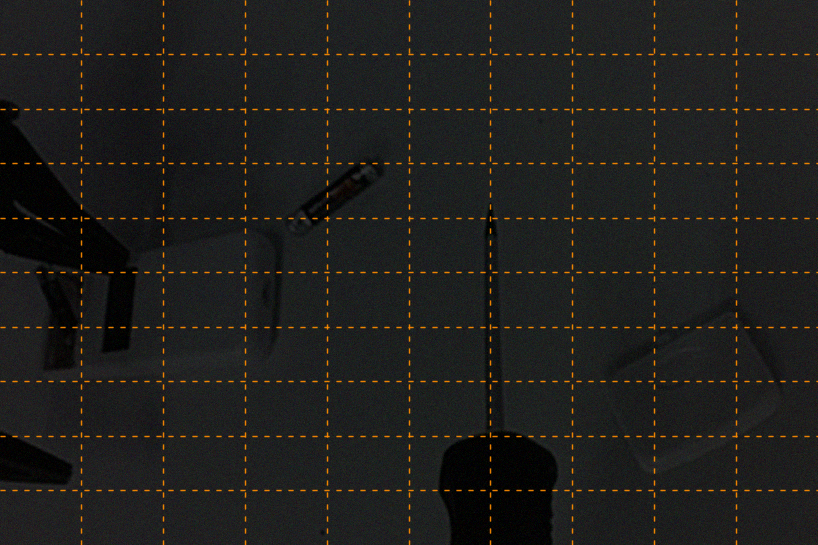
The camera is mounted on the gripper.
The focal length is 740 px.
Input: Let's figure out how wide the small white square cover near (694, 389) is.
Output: about 5.0 cm
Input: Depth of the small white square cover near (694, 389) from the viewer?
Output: about 22.1 cm
